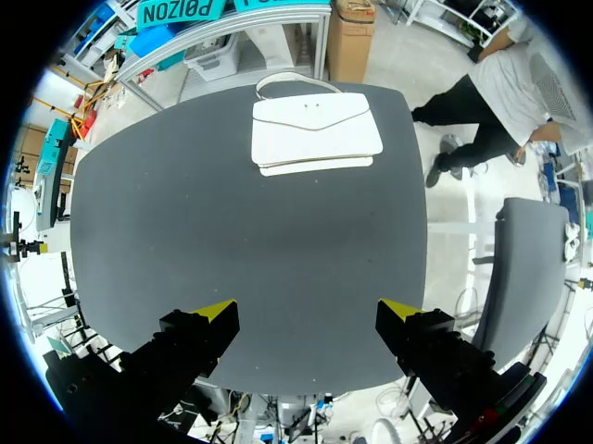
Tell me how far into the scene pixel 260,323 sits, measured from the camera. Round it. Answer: ~33 centimetres
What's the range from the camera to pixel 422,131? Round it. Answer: ~107 centimetres
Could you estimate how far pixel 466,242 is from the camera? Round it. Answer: ~107 centimetres
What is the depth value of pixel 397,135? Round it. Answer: ~33 centimetres
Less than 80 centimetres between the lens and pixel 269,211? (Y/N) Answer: Y
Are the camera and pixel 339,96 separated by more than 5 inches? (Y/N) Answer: Y
